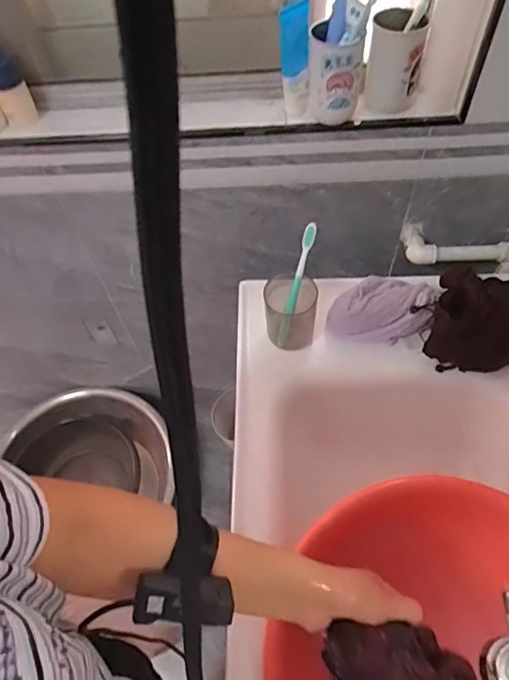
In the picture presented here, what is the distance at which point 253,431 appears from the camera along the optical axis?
72.9 centimetres

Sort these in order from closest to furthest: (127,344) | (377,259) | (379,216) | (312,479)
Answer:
1. (312,479)
2. (379,216)
3. (377,259)
4. (127,344)

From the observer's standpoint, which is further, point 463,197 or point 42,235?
point 42,235

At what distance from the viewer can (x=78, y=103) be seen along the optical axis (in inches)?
38.71

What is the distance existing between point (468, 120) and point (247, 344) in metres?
0.488

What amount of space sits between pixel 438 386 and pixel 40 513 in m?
0.563

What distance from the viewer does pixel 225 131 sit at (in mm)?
861

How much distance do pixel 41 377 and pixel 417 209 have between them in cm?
125.5

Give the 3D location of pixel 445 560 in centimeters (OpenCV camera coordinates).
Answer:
(21.0, 24.3, 53.8)

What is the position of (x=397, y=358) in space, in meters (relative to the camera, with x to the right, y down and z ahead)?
(0.214, 0.027, 0.728)

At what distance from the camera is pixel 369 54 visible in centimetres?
71.3

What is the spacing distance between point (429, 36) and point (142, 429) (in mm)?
1361

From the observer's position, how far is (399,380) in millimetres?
725

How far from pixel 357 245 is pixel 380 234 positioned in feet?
0.184

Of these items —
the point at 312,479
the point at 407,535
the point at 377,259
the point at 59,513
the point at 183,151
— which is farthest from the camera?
the point at 377,259

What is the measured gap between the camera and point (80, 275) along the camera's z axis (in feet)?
3.747

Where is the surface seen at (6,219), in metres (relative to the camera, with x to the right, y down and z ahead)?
(-0.496, -0.241, 0.978)

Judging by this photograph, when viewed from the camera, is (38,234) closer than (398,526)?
No

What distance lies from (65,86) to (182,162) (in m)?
0.308

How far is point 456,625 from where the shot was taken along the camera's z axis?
52.3cm

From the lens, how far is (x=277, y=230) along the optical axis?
1004 mm

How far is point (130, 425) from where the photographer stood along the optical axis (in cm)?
164.7

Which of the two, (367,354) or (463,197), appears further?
(463,197)
